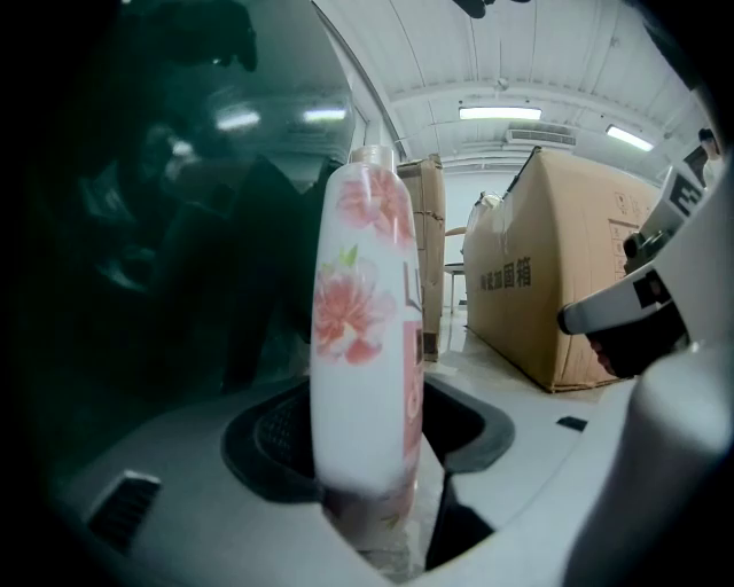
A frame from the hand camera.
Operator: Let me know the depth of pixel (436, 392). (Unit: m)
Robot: Roughly 0.062 m.
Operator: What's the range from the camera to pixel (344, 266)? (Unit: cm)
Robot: 6.3 cm or so.
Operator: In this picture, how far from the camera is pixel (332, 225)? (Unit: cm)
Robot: Roughly 6.9 cm.
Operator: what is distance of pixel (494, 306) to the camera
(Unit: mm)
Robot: Estimated at 471 mm.
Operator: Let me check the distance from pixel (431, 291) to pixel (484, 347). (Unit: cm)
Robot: Estimated: 30.1 cm.
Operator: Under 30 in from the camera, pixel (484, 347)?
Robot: Yes.
